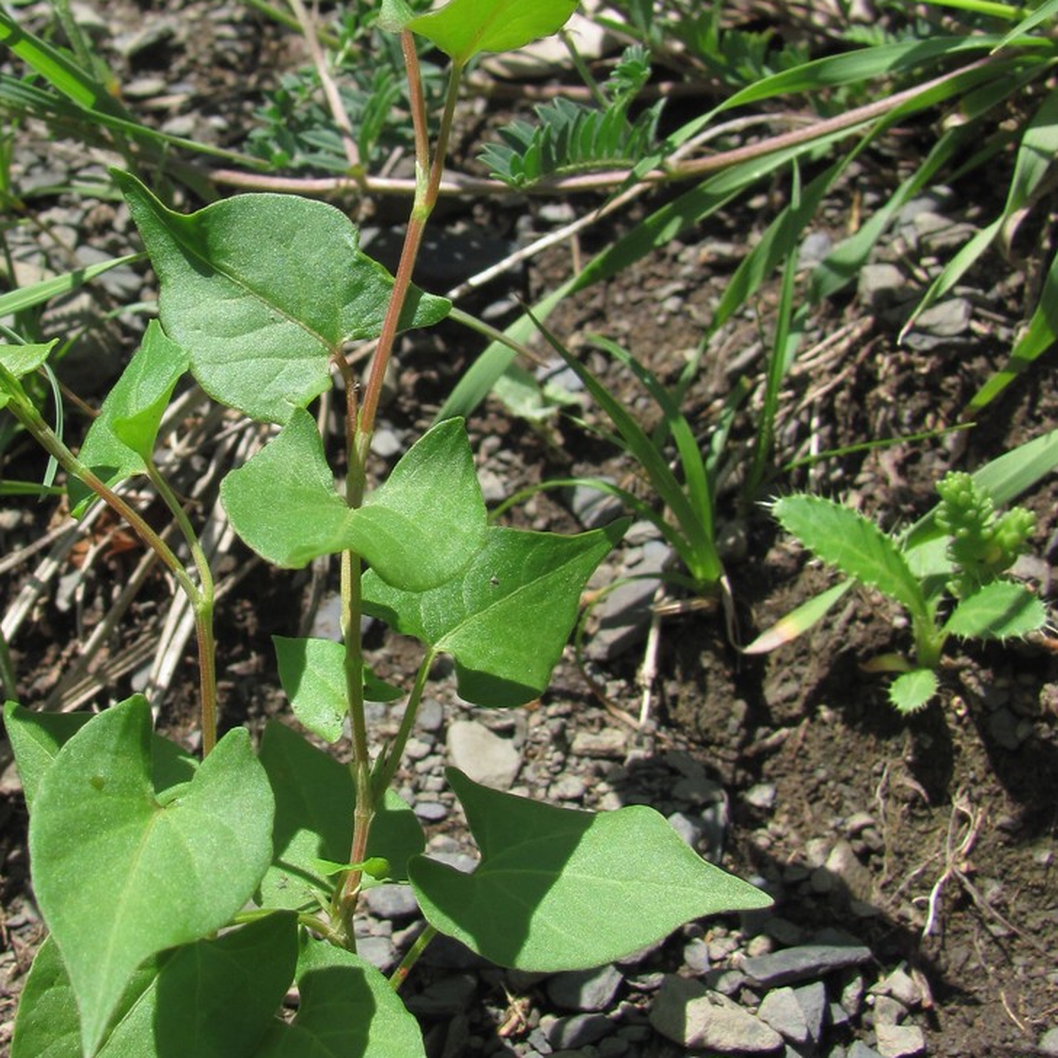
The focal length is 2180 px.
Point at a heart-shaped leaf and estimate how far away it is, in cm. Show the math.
Position in the image: (570, 881)
Endpoints: (412, 877), (769, 901)
Span in the image = sqrt((769 - 412)^2 + (901 - 877)^2) = 358 px
Actual span: about 3.5 cm
Depth = focal length * actual span / span in the image = 2180 * 3.5 / 358 = 21.3 cm
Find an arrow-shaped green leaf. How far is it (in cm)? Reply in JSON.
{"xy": [141, 855], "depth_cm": 18.9}
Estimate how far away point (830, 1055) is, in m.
0.251
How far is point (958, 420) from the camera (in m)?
0.295
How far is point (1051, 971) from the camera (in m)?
0.252
